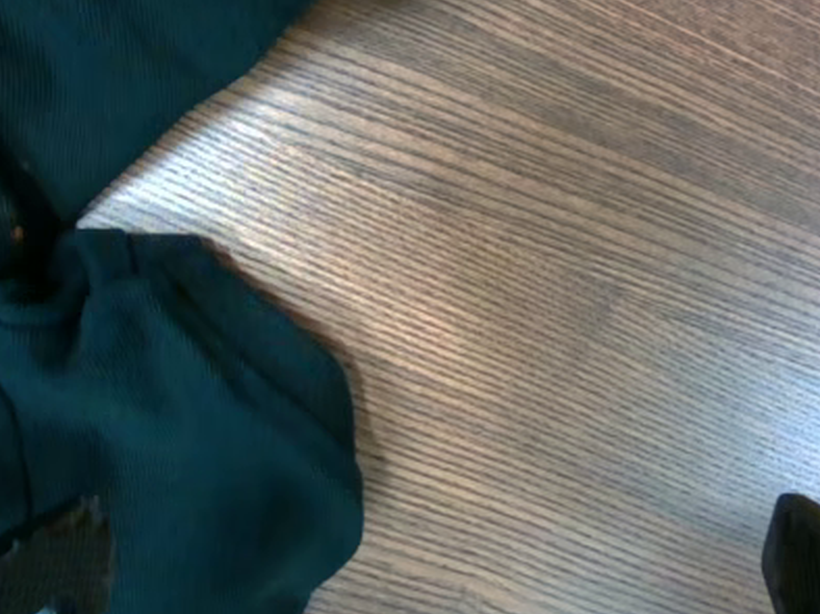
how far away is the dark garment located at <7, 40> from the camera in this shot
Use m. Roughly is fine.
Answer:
0.14 m
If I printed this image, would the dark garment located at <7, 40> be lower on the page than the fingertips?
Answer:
no
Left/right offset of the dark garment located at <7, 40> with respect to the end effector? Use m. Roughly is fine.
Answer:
0.09 m left
